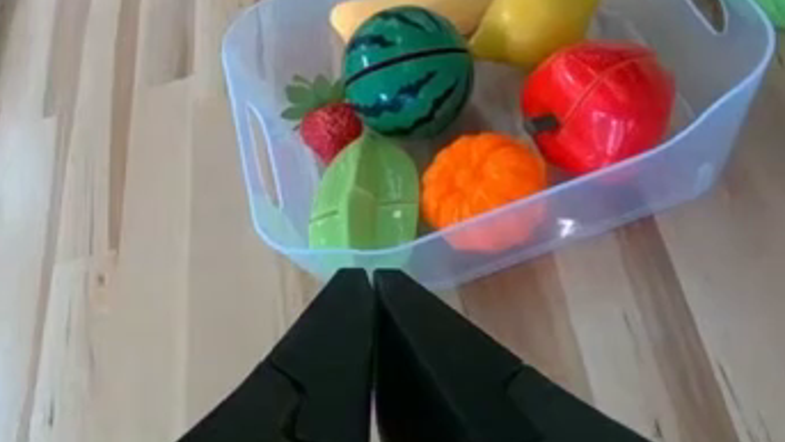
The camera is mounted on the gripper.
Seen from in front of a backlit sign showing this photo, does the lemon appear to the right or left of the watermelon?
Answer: right
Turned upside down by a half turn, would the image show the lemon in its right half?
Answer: no
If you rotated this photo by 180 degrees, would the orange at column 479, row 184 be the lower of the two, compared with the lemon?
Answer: no
